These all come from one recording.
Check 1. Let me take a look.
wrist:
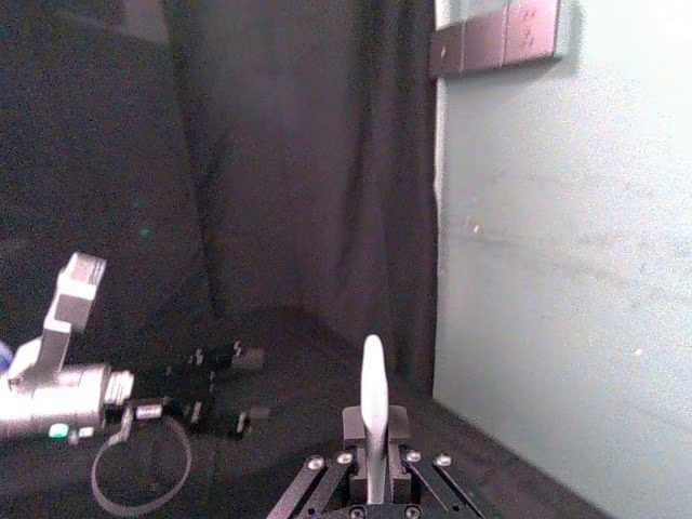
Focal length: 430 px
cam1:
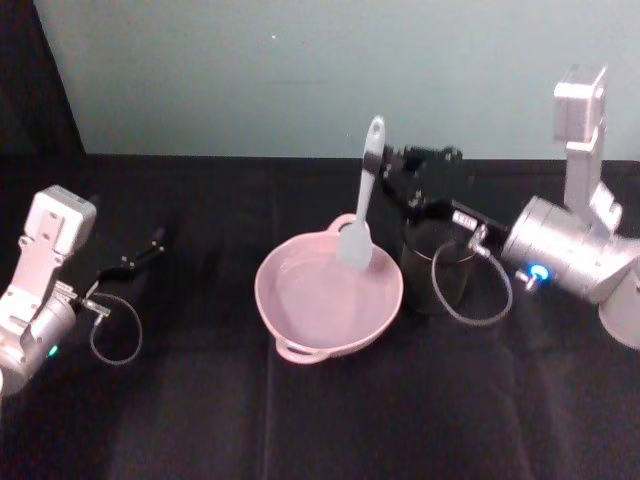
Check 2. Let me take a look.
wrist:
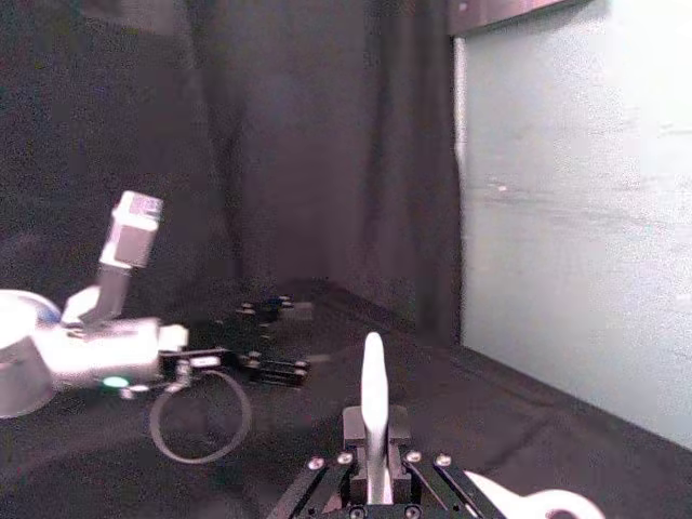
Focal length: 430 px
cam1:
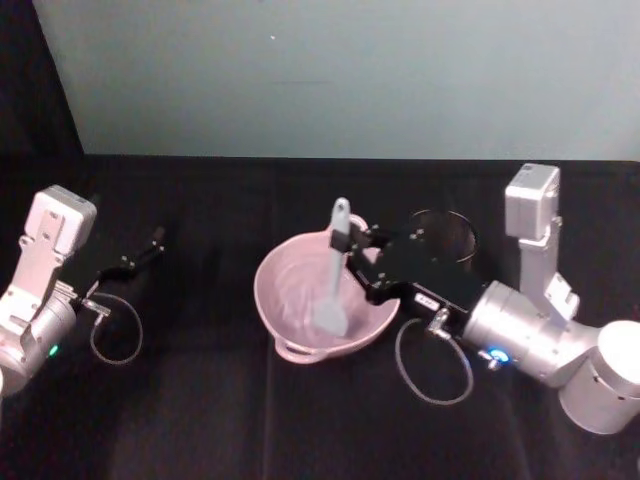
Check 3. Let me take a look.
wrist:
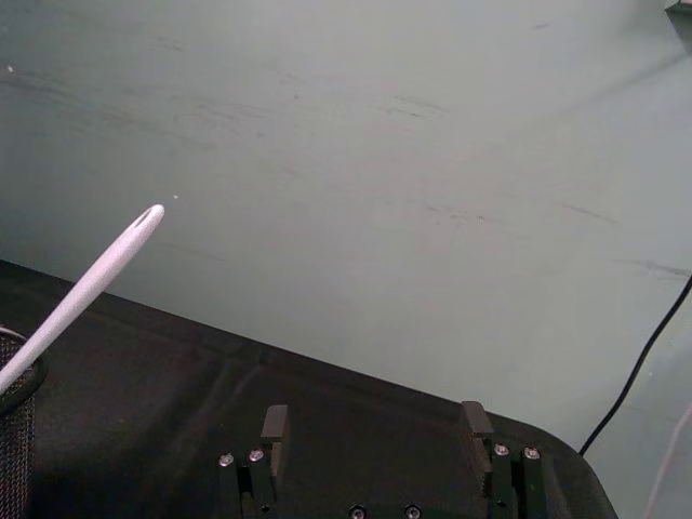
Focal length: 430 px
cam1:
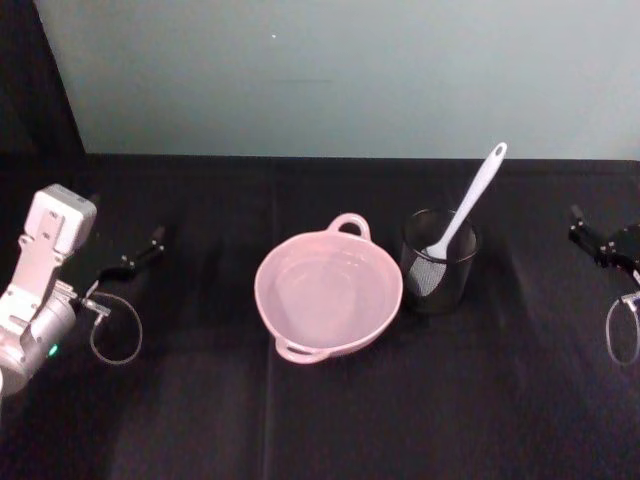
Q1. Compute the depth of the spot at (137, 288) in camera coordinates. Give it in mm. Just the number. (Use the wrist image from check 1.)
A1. 829

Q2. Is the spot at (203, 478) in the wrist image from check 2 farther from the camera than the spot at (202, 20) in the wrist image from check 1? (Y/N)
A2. N

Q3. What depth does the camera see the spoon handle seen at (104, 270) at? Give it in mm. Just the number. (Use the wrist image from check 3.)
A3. 187

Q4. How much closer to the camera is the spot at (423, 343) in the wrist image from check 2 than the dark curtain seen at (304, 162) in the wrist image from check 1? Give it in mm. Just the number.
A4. 261

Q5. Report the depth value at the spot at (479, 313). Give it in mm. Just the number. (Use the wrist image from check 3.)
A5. 729

